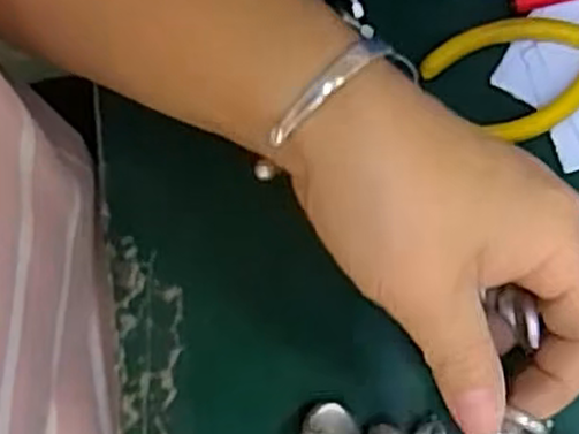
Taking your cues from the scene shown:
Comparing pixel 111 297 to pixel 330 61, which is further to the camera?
pixel 111 297

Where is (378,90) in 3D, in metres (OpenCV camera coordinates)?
(0.024, -0.035, 0.231)

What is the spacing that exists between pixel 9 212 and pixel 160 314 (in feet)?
0.312

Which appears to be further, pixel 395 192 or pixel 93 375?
pixel 93 375

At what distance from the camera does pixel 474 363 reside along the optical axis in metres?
0.245

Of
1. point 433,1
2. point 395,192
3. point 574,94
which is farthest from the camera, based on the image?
point 433,1

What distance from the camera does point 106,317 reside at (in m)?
0.330

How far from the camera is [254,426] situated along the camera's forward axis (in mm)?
304

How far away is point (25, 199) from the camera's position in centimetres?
24.0

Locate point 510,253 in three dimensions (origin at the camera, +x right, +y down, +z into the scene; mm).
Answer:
(61, 10, 232)

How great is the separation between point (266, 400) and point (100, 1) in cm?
14.5

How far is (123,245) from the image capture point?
322 millimetres

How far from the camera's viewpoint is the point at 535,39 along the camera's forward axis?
1.040 ft

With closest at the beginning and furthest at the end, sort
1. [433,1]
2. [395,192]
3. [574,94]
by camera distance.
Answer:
[395,192]
[574,94]
[433,1]

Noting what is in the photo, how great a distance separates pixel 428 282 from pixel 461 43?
0.419ft

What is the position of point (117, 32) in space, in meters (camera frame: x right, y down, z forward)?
(-0.050, -0.055, 0.256)

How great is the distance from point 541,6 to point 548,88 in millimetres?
33

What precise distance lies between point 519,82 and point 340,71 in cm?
11.3

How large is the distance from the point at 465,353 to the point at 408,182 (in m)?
0.055

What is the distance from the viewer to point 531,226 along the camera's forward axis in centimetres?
22.8

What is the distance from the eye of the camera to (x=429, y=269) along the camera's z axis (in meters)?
0.227

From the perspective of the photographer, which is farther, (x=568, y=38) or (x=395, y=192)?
(x=568, y=38)

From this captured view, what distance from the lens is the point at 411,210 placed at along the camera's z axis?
0.740ft
